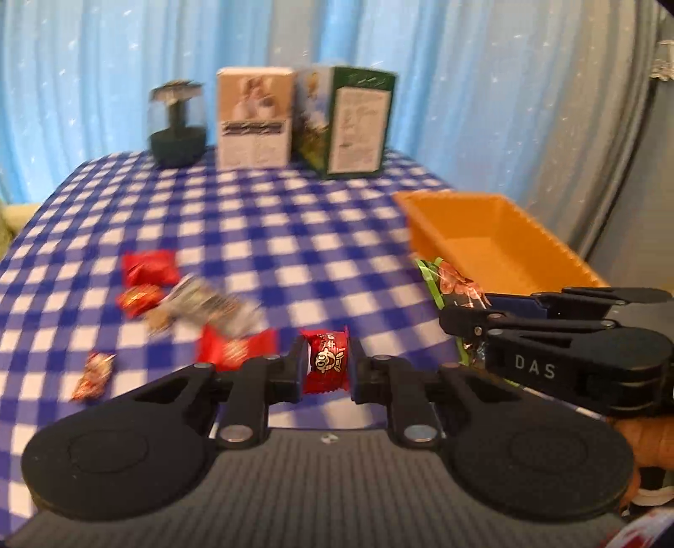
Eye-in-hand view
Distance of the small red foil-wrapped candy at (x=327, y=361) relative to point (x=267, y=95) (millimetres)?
About 502 mm
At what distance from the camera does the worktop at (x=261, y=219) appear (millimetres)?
About 414 mm
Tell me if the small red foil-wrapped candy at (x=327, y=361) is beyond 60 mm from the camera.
Yes
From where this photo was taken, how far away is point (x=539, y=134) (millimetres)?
About 854 mm
